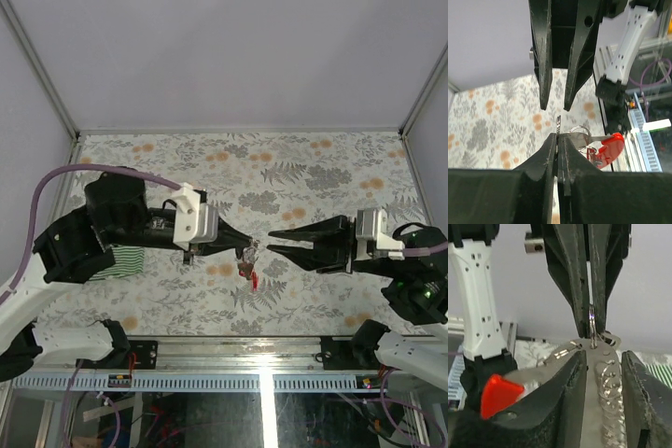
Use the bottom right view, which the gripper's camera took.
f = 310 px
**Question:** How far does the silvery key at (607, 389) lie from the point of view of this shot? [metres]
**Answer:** 0.17 metres.

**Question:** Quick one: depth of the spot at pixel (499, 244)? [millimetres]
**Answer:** 778 millimetres.

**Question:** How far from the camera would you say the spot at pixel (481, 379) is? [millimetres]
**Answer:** 557 millimetres.

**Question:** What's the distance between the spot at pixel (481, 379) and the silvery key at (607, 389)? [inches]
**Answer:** 16 inches.

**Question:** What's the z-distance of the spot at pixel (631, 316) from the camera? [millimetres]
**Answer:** 916 millimetres.

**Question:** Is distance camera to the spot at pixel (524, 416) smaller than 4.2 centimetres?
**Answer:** No.

